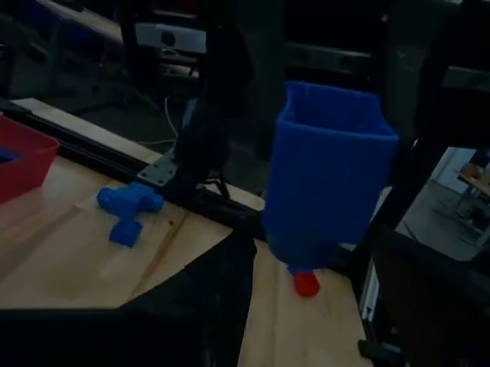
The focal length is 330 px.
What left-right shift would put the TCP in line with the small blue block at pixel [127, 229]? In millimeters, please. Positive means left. +230
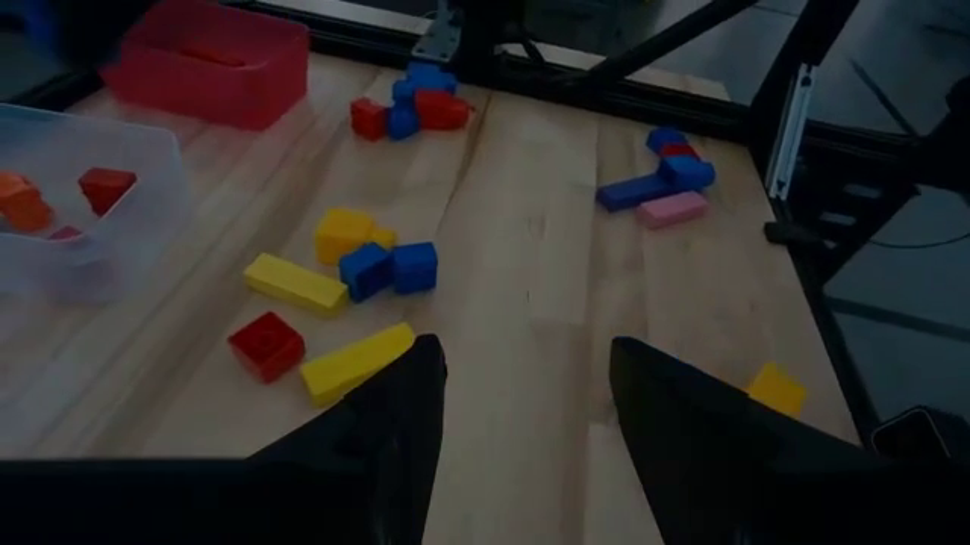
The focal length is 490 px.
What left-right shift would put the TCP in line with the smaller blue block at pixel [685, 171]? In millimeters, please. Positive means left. -188
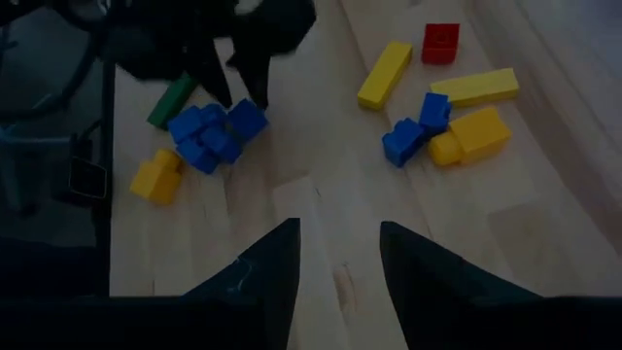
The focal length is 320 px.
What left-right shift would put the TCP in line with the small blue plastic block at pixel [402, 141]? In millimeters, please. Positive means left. -65
